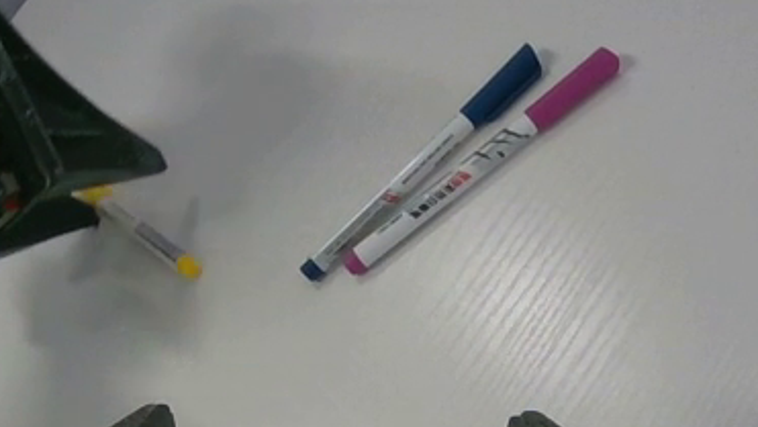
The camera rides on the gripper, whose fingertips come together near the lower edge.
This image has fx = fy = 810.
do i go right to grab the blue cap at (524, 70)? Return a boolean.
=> True
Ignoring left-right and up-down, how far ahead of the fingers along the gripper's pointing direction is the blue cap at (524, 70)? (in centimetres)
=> 22.4 cm.
